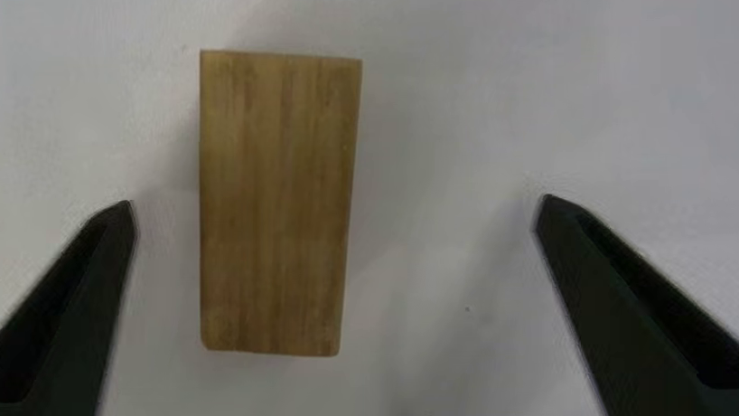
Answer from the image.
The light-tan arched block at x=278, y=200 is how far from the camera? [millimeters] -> That's 111 mm.
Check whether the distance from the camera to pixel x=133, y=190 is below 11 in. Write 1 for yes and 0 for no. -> 1
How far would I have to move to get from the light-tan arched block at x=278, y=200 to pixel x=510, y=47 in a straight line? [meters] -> About 0.066 m, straight-line.
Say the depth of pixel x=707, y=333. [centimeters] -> It's roughly 9.0 cm from the lens.
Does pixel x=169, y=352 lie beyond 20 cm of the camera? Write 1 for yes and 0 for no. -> 0
